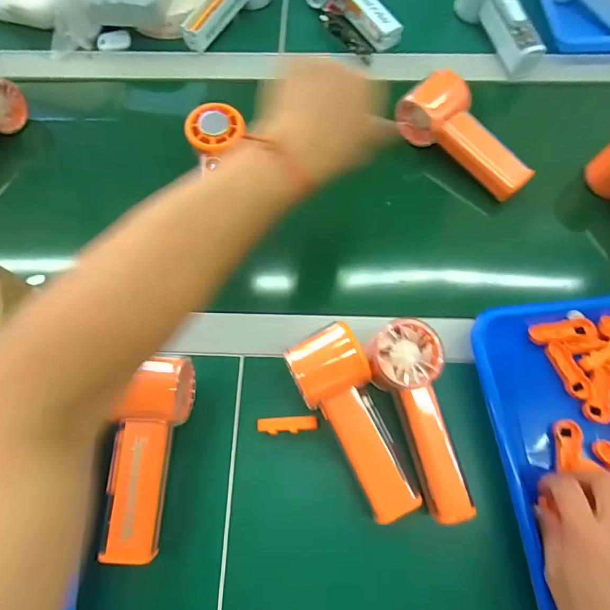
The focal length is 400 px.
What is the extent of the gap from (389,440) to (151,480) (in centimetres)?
18.9

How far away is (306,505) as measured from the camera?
1.226ft

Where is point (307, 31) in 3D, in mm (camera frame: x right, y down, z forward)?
(4, -356, 523)

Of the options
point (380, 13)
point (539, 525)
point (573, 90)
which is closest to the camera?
point (539, 525)

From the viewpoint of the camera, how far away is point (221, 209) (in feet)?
0.710

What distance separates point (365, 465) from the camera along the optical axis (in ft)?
1.039

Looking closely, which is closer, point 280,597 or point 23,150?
point 280,597

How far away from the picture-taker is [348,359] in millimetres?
318

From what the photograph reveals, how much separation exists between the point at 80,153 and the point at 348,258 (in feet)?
1.870

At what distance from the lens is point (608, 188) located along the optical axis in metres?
0.415

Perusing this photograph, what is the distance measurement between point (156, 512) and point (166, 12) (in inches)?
21.40

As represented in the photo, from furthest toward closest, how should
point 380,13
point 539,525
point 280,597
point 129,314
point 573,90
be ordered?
1. point 573,90
2. point 380,13
3. point 280,597
4. point 539,525
5. point 129,314

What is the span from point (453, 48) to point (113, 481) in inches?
24.91

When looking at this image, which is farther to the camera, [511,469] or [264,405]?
[264,405]

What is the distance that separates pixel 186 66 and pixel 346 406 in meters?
0.501

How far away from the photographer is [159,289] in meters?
0.210

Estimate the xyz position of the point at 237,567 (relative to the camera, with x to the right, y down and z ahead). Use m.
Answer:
(-0.056, 0.221, 0.341)

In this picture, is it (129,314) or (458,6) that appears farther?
(458,6)

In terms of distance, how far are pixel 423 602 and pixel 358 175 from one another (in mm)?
748

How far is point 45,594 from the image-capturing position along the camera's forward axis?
14.8cm

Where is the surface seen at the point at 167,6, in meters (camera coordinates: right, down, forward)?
(-0.165, -0.359, 0.484)

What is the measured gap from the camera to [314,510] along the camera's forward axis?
1.225ft

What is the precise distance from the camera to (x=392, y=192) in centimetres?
87.0
